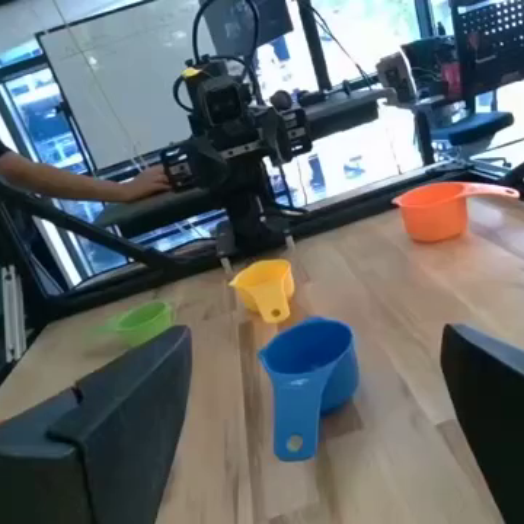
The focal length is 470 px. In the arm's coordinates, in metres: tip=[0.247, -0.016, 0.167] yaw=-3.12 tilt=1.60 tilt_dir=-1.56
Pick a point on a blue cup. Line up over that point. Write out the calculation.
Blue cup: pixel (307, 357)
Where the gripper would land: below the image
Error right in the image ~ -0.029 m
Error up in the image ~ 0.266 m
Image right, in the arm's axes = (cos(yaw), sin(yaw)) = (cos(-3.12), sin(-3.12)) = (-1.000, -0.022)
Image up, in the arm's axes = (-sin(yaw), cos(yaw)) = (0.022, -1.000)
Move = error right * image right + error up * image up = -0.029 * (-1.000, -0.022) + 0.266 * (0.022, -1.000) = (0.035, -0.265) m
Goal = tip + move = (0.247, -0.016) + (0.035, -0.265) = (0.282, -0.281) m
Length of the move = sqrt(0.035**2 + (-0.265)**2) = 0.267 m
Lined up already (within 0.02 m)? 0.267 >= 0.02, so no
